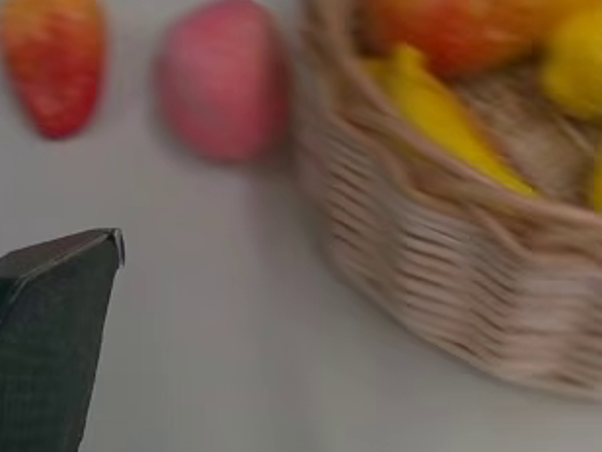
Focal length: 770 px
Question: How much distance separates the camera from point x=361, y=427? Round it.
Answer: 27 cm.

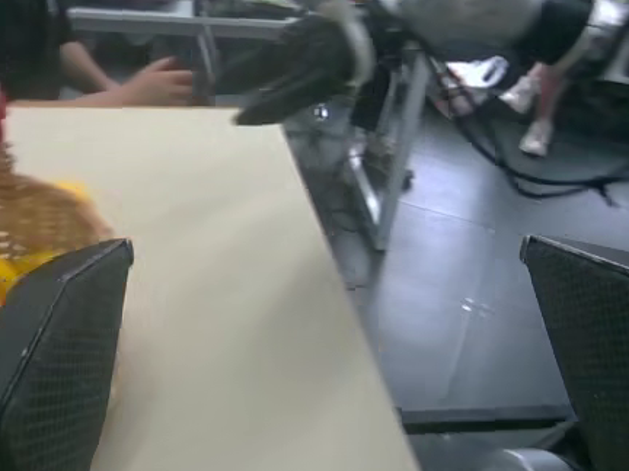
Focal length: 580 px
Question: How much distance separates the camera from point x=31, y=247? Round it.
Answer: 39 cm.

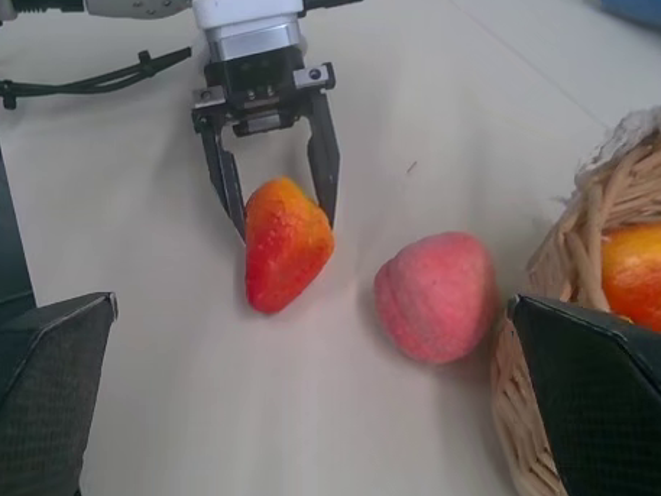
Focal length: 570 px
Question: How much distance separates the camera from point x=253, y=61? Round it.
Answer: 29 cm.

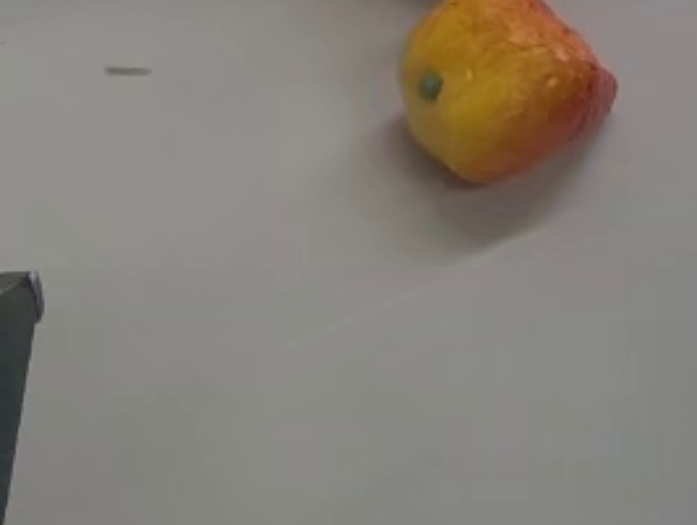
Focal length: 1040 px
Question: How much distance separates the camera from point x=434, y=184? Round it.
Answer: 27 cm.

